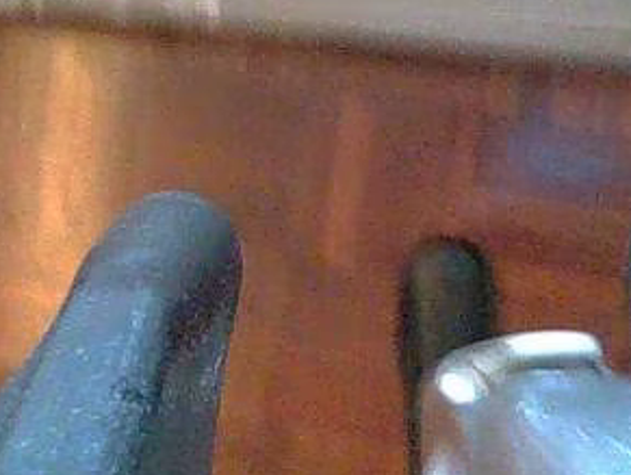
- Less than 100 centimeters between the lens and pixel 285,96?
- Yep.
- Less than 8 centimeters between the lens and pixel 228,235?
- Nope.
- Less than 50 centimeters between the lens and pixel 423,181?
- Nope.
- Less than 90 centimeters between the lens and pixel 317,98?
- Yep.
- Less than 40 centimeters between the lens and pixel 443,202?
- Nope.
- Less than 50 centimeters between the lens and pixel 269,103?
- Nope.
- Measure the straight-line distance from pixel 285,96 to pixel 269,103. Give it in centimetres.
- Roughly 1.3 centimeters.
